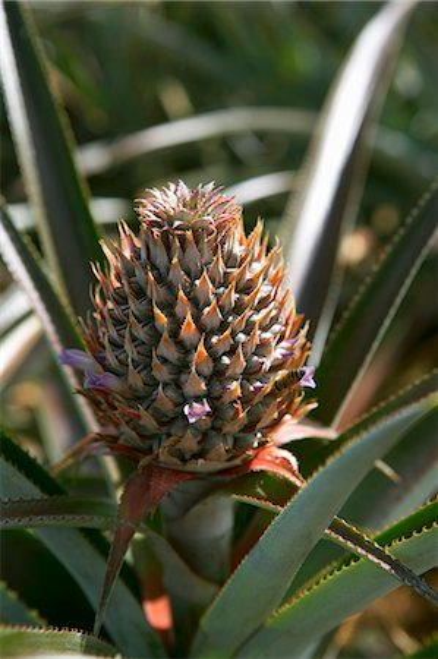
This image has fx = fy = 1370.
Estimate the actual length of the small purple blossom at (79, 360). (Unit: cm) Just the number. 1.8
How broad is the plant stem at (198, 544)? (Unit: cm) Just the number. 2.6
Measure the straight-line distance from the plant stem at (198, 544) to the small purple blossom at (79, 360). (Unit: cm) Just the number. 9.6
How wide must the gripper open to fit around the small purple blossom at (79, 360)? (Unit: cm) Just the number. 0.7
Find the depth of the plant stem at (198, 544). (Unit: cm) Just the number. 58.1
